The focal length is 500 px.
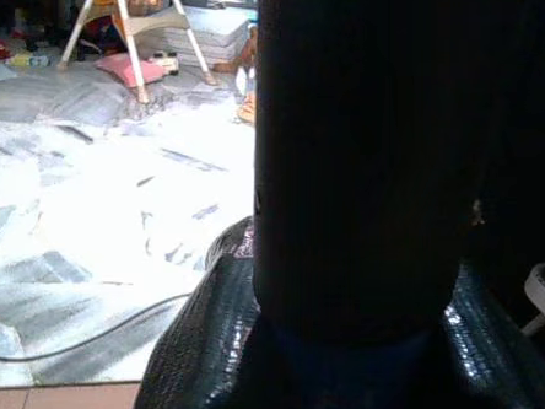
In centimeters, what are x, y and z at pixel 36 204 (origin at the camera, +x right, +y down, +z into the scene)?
(-73.6, 0.0, 157.1)

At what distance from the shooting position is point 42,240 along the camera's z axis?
1426 mm

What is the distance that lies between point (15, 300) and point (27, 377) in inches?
9.79

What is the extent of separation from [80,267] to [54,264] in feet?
0.22

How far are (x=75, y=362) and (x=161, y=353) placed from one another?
114.4 centimetres

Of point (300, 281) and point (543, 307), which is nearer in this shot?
point (300, 281)

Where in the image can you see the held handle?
[361,106]

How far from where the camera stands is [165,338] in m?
0.06

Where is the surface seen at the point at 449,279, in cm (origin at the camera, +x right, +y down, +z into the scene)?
(2.2, 0.9, 6.0)

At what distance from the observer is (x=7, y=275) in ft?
4.21

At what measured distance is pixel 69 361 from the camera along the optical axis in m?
1.08

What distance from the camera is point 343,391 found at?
0.06m

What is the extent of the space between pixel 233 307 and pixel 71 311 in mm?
1263

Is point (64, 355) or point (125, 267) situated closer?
point (64, 355)

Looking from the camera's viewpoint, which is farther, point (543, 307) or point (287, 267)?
point (543, 307)

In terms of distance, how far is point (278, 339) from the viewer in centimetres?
6.3

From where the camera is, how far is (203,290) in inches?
2.60

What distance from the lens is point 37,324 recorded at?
3.796 feet
